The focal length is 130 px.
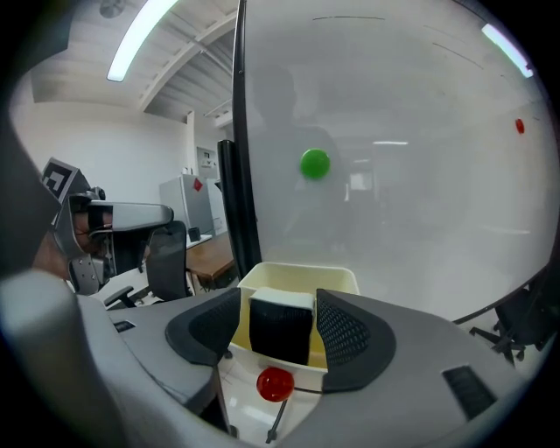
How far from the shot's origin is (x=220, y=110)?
2.414 metres

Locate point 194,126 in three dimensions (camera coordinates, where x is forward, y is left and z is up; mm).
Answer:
(2205, 1850, 2110)

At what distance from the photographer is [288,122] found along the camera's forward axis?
146 millimetres

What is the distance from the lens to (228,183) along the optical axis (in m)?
0.159

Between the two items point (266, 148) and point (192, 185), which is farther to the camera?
point (192, 185)

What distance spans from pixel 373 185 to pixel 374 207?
0.089 feet

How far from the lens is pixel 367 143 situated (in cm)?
12.3

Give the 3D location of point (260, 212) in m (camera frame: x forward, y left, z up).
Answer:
(0.184, 0.027, 0.016)

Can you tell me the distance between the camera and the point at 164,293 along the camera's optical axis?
0.631 metres

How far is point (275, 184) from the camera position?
0.559 feet

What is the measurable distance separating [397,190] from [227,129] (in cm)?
403.2

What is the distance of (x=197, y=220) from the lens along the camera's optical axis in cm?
197.7

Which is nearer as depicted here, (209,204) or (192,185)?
(192,185)

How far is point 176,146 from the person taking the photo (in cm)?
210.8

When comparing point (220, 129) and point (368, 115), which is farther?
point (220, 129)

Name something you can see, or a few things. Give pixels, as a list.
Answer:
- red magnet (276, 383)
- cream whiteboard box (297, 276)
- eraser (280, 328)

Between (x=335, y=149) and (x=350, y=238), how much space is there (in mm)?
111

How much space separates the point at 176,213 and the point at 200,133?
1941mm
